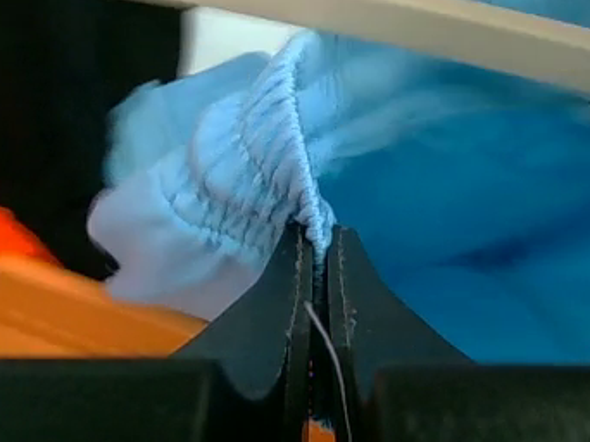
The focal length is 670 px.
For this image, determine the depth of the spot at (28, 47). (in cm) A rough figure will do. 32 centimeters
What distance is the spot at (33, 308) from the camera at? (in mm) 359 millimeters
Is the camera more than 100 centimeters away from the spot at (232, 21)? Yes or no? no
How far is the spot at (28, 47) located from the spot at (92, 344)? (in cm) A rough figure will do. 16 centimeters
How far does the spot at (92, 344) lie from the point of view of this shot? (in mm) 373 millimeters
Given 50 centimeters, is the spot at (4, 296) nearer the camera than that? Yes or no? yes
